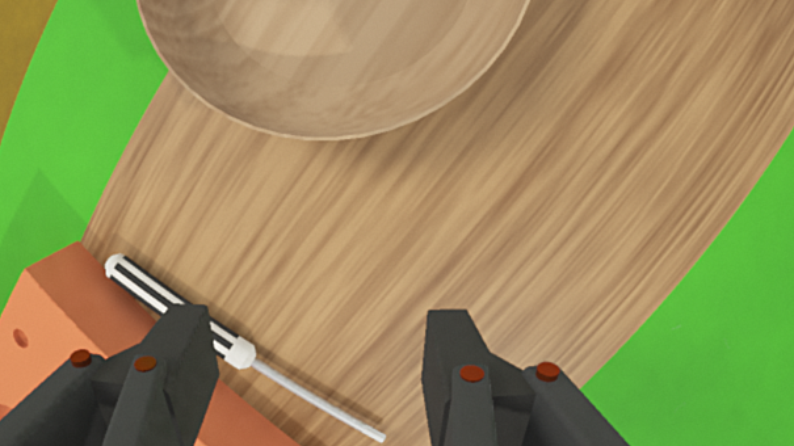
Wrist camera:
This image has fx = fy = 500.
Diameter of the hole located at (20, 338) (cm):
0.9 centimetres
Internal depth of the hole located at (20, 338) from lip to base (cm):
0.4 centimetres
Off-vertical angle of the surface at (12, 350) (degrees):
89 degrees
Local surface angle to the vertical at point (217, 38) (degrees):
51 degrees
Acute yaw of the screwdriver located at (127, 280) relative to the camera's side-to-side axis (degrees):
34 degrees
